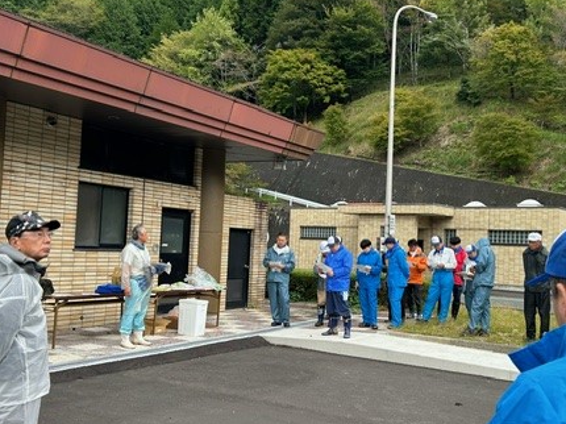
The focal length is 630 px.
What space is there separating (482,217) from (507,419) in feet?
87.5

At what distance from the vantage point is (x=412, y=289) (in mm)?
14306

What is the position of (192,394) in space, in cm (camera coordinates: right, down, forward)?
(-105, 214, 745)

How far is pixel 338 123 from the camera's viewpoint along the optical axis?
4587cm

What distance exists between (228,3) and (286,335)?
57.0m

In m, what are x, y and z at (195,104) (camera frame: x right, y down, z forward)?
(-1.63, -2.01, 11.94)

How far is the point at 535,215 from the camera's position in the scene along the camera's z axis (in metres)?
25.5

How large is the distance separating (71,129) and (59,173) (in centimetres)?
85

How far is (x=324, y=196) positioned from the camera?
127 feet

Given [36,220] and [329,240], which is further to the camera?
[329,240]

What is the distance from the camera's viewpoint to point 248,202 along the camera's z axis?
1595 cm

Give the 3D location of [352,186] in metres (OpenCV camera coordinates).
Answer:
(4.18, -1.55, 37.58)

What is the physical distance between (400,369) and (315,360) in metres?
1.38

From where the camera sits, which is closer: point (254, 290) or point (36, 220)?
point (36, 220)

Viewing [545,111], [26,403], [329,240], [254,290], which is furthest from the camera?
[545,111]

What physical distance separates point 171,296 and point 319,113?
43.0 meters

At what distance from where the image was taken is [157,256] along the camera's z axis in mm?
13347

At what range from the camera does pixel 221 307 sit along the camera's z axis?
1513 cm

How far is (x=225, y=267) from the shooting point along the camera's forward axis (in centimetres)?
1503

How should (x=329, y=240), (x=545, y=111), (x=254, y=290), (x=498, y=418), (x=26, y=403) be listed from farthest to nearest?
(x=545, y=111)
(x=254, y=290)
(x=329, y=240)
(x=26, y=403)
(x=498, y=418)

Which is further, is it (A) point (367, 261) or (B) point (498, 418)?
(A) point (367, 261)

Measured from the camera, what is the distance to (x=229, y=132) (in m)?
12.9

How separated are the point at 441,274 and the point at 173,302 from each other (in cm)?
579
